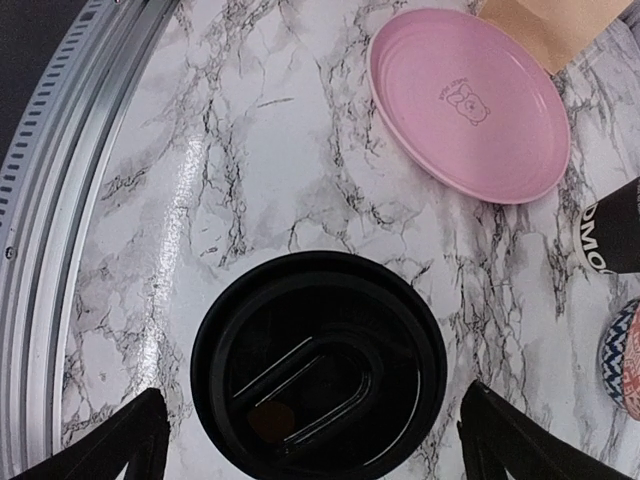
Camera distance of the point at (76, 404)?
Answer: Somewhere near 19.1 centimetres.
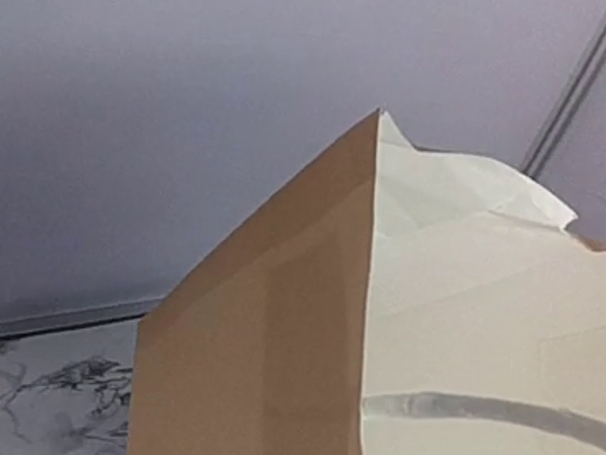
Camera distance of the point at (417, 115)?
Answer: Somewhere near 75.3 centimetres.
